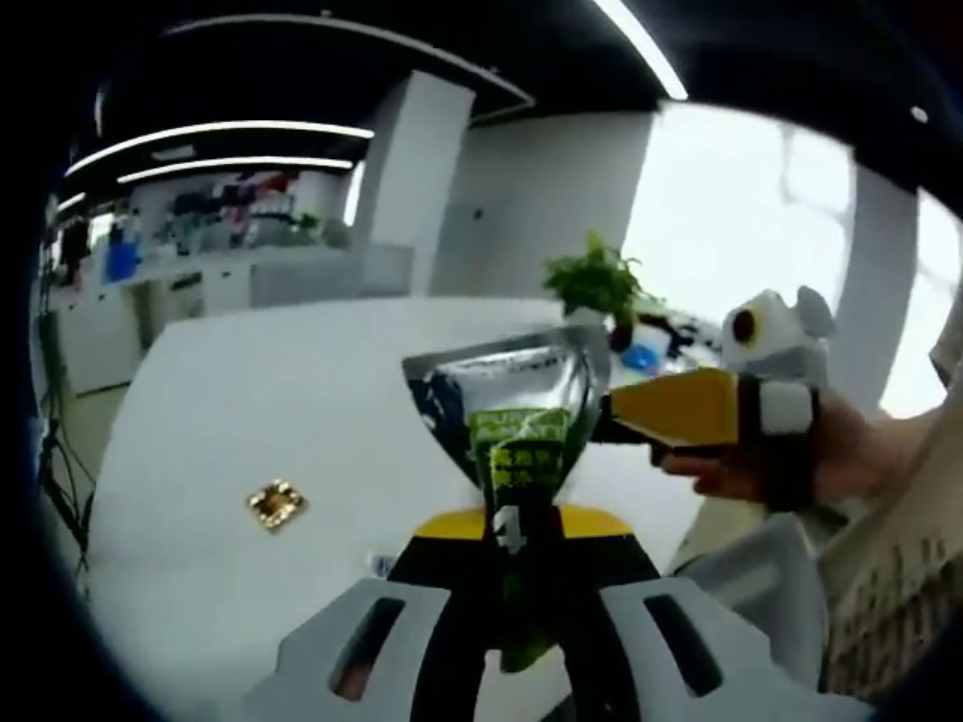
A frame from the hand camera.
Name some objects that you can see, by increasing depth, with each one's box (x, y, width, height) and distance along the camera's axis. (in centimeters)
1. gold square object: [247, 480, 60, 54], 26.8 cm
2. blue plastic object: [620, 344, 44, 34], 93.9 cm
3. green potted plant: [543, 230, 104, 122], 100.5 cm

